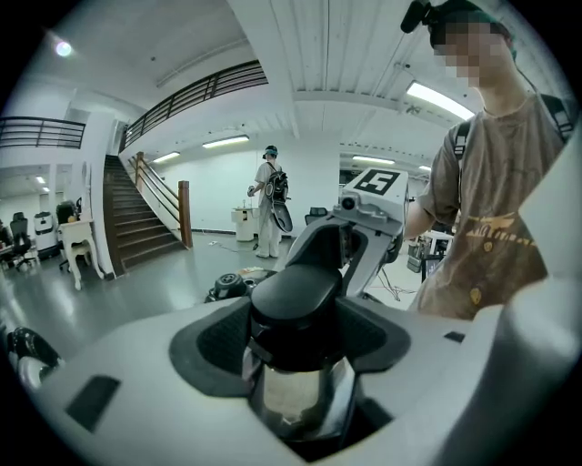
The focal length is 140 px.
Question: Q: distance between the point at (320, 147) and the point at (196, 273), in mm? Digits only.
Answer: 3400

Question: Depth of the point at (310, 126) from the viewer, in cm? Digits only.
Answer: 257.2

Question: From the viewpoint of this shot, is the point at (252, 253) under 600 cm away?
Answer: Yes.

